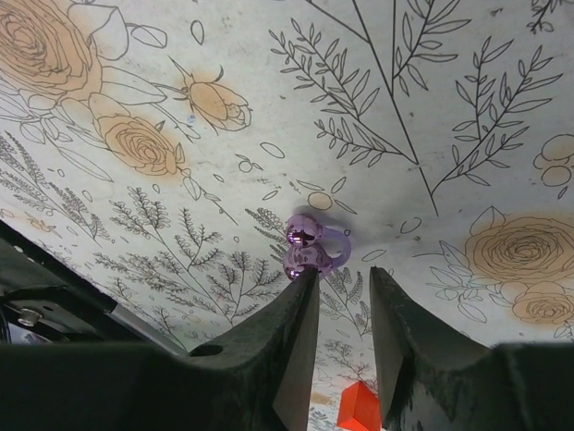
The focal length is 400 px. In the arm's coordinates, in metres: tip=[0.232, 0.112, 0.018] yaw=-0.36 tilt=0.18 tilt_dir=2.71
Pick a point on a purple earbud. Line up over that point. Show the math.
Purple earbud: pixel (305, 231)
Spot straight below the gripper: (349, 248)
Gap right in the picture ≈ -0.015 m
Gap up in the picture ≈ 0.012 m
Picture right, in the arm's axes = (cos(yaw), sin(yaw)) = (cos(-0.36), sin(-0.36)) = (0.936, -0.352)
Picture up, in the arm's axes = (-sin(yaw), cos(yaw)) = (0.352, 0.936)
Move = gap right × picture right + gap up × picture up = -0.015 × (0.936, -0.352) + 0.012 × (0.352, 0.936) = (-0.010, 0.017) m
Goal = tip + move = (0.232, 0.112) + (-0.010, 0.017) = (0.222, 0.129) m
Distance to move = √((-0.010)² + 0.017²) = 0.01972 m
Lined up before the move (within 0.02 m)? 0.01972 < 0.02, so yes
